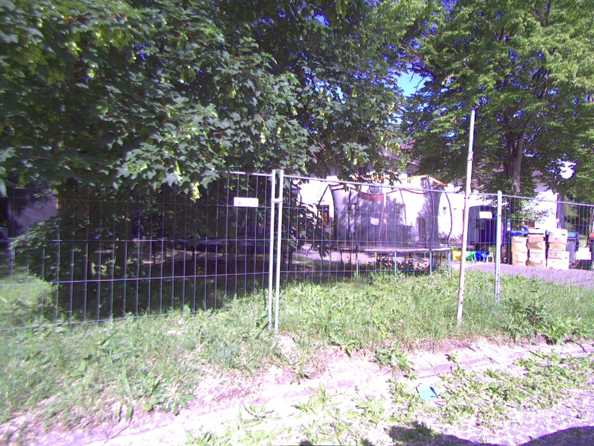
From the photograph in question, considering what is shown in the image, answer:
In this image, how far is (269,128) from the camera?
473cm

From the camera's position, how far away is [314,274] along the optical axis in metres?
9.38

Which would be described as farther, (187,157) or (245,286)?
(245,286)

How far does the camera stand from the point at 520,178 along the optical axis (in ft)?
54.5

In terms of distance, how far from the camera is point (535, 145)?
17411mm

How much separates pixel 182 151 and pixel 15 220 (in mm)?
9841

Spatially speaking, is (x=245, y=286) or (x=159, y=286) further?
(x=245, y=286)

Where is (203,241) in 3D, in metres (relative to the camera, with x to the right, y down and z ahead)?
(-2.40, 0.47, 9.60)

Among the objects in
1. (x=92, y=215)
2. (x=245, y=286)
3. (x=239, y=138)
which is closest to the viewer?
(x=239, y=138)

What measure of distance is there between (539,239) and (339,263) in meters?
8.89

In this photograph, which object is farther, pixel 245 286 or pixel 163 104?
pixel 245 286

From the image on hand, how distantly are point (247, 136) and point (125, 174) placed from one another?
165 cm

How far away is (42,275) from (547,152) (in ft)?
65.2

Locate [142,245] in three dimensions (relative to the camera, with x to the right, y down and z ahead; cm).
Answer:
(-627, 87, 1523)

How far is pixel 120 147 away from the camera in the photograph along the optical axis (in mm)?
3025

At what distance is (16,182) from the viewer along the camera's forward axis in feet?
9.44

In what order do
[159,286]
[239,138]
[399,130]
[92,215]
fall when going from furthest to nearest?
[159,286] > [92,215] > [399,130] > [239,138]

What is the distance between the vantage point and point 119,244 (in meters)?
5.52

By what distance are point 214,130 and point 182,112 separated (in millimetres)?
657

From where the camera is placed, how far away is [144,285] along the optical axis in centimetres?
637

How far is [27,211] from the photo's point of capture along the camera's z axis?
10480mm

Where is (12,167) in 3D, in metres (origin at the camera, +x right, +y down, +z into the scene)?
(-2.09, -0.39, 2.83)

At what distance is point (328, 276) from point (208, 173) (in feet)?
21.3
